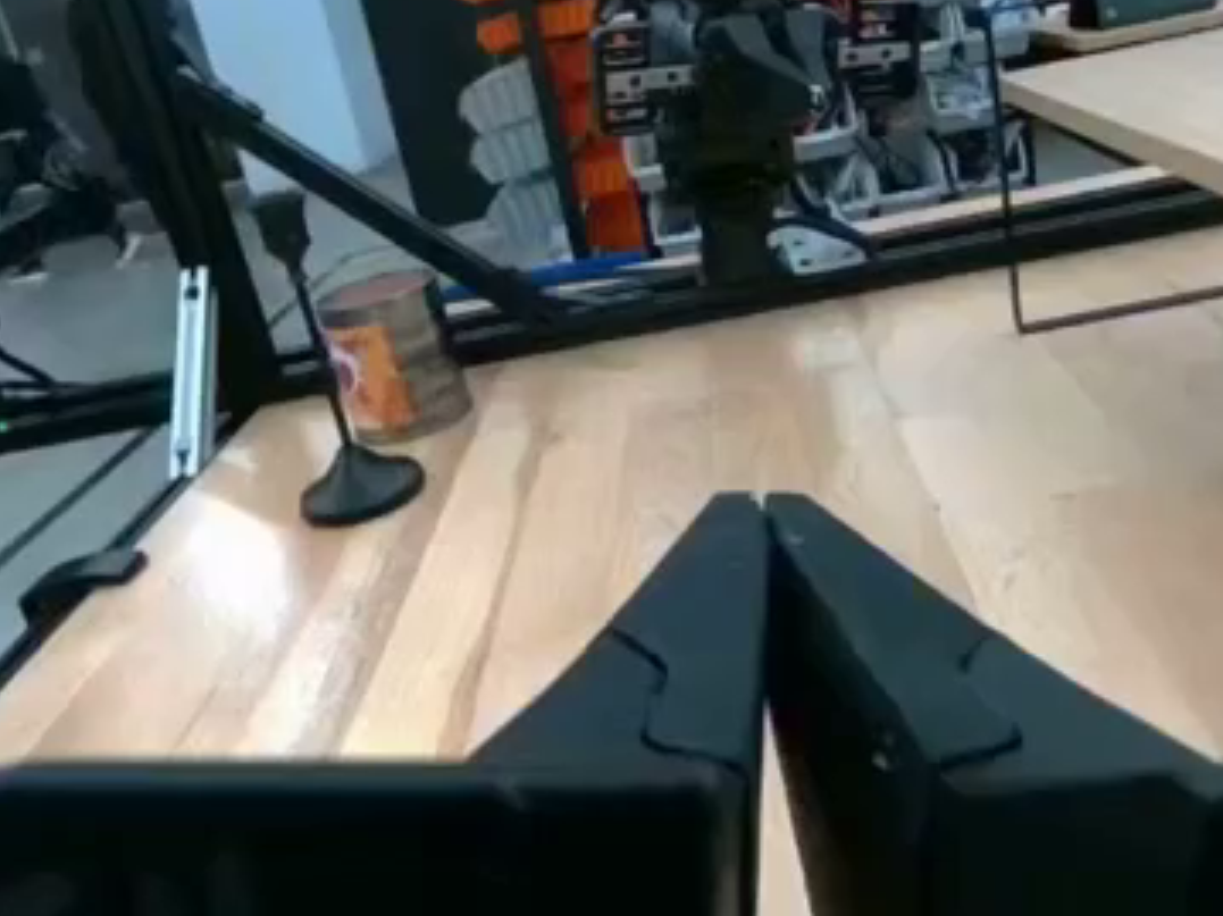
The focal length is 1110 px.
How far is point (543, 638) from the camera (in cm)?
44.0
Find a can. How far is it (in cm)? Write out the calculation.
Location: (403, 376)
Endpoints: (369, 277), (418, 437)
Span in the image = sqrt((418 - 369)**2 + (437 - 277)**2) = 167 px
Real span ~ 10.1 cm
Distance from the camera = focal length * real span / span in the image = 1110 * 10.1 / 167 = 67.1 cm
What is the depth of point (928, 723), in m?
0.062
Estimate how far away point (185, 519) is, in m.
0.633
